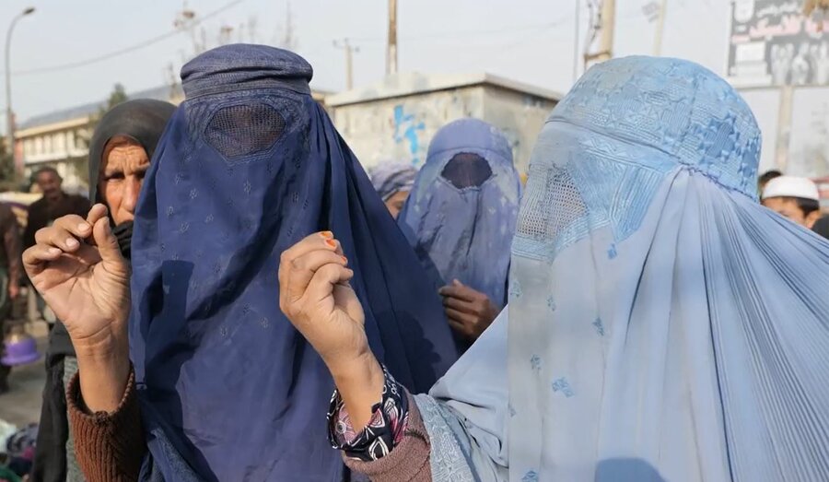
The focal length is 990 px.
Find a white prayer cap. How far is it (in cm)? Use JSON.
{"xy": [791, 188], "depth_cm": 325.8}
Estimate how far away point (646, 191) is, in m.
1.512
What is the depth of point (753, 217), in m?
1.500
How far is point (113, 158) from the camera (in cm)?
205.6
